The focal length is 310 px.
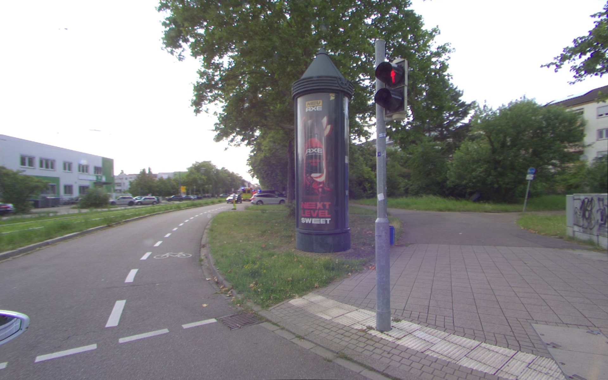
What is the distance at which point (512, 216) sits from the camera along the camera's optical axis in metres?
18.6

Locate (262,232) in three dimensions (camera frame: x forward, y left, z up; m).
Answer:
(11.03, 1.48, -1.24)

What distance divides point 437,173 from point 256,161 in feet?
68.6

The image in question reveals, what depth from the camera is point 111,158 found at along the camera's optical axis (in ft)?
222

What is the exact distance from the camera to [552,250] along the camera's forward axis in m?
8.25

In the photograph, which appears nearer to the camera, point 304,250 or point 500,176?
point 304,250

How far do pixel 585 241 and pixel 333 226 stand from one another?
7671 mm

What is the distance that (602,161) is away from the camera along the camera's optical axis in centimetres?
3642

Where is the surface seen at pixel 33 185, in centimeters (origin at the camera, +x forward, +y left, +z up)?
(3102, 2705, 97)

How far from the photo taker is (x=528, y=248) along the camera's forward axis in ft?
28.5

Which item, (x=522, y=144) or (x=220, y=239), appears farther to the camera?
(x=522, y=144)

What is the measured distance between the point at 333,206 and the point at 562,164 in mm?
28740

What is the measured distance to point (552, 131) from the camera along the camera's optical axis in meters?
25.4

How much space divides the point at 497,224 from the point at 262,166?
26.2m

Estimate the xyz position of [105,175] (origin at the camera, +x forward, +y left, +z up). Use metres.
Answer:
(65.37, 41.73, 4.01)

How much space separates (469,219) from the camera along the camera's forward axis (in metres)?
17.1

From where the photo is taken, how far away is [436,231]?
12.6 m

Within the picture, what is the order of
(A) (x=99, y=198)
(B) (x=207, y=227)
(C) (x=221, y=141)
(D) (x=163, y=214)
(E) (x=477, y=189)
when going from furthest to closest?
(A) (x=99, y=198) → (E) (x=477, y=189) → (C) (x=221, y=141) → (D) (x=163, y=214) → (B) (x=207, y=227)

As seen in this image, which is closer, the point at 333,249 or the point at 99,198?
the point at 333,249

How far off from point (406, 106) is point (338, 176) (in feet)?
15.9

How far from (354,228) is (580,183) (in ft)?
132

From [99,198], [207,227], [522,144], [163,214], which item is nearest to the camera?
[207,227]

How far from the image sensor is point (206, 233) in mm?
12170
